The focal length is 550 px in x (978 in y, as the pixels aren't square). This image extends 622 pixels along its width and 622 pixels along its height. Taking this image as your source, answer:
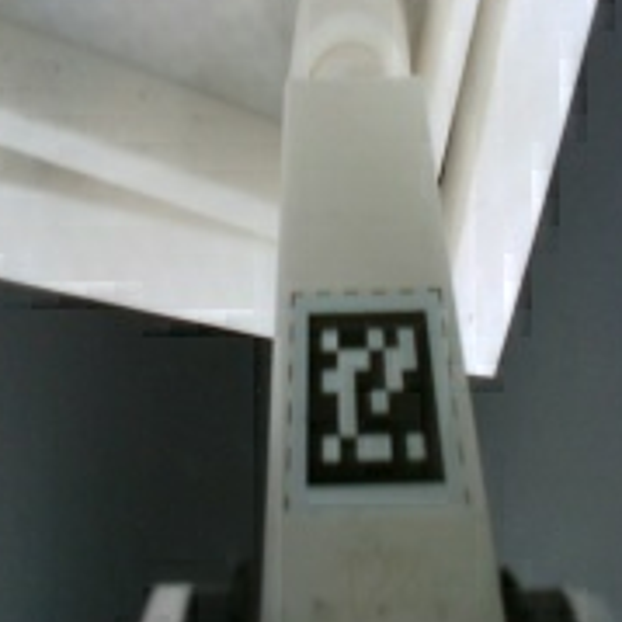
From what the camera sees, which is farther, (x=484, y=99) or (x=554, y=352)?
(x=554, y=352)

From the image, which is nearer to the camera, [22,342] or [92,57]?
[92,57]

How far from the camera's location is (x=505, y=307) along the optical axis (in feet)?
0.523

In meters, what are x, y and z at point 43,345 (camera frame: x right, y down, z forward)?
(-0.101, 0.008, 0.216)

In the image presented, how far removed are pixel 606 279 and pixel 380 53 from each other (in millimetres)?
103

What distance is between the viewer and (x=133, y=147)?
0.518ft

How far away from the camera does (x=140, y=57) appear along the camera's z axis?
16.8 centimetres

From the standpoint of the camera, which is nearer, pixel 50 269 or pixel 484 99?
pixel 484 99

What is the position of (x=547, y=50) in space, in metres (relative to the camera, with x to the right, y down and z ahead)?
(0.057, -0.035, 0.130)

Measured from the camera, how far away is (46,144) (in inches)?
6.13

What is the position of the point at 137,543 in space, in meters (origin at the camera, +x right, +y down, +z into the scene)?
(-0.081, 0.061, 0.260)

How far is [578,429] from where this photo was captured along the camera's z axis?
8.45 inches

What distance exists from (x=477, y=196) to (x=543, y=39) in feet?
0.091

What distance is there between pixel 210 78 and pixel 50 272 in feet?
0.186

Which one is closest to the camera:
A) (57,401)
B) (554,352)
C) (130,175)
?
(130,175)

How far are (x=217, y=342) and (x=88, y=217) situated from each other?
0.061 metres

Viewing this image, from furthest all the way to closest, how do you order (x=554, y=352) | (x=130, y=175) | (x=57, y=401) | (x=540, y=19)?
(x=57, y=401)
(x=554, y=352)
(x=130, y=175)
(x=540, y=19)

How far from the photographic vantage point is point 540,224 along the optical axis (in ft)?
0.594

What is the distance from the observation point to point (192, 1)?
0.161 metres

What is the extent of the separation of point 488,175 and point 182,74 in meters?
0.091

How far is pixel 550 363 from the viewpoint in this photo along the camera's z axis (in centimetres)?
20.3

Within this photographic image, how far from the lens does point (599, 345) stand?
7.79 inches

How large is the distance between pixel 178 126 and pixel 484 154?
0.087 metres
